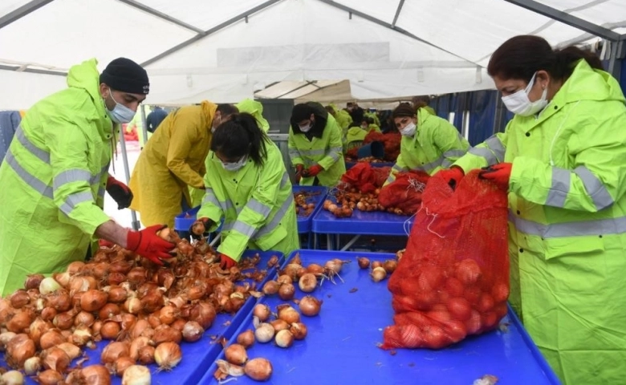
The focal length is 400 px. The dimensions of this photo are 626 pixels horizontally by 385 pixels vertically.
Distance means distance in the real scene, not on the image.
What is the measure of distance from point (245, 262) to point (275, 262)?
18cm

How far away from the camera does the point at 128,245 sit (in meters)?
1.85

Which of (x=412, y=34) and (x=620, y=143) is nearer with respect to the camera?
(x=620, y=143)

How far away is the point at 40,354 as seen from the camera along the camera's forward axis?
4.68 feet

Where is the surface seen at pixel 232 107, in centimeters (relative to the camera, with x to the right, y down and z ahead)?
(-70, -74, 345)

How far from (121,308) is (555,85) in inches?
82.9

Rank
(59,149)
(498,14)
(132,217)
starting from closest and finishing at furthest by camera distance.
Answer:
(59,149) → (498,14) → (132,217)

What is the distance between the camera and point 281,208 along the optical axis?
9.21ft

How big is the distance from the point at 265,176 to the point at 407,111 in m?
2.01

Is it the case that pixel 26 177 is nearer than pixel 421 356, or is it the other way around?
pixel 421 356

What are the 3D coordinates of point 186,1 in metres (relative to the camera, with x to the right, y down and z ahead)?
(-1.35, -2.05, 4.24)

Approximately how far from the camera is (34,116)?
79.4 inches

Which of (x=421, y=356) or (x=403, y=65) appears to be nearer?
(x=421, y=356)

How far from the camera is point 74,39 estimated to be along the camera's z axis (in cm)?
427

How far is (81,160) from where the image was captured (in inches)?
74.4

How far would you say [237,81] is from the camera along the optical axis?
5.05m

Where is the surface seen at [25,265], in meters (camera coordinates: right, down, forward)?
(-1.53, 0.39, 2.11)

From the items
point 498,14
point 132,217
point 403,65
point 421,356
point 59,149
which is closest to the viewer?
point 421,356

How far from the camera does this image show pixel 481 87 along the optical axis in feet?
15.9

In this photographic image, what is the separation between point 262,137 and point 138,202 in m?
2.83

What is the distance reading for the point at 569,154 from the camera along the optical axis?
5.28 ft

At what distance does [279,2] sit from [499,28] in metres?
2.85

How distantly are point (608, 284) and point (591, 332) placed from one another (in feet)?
0.74
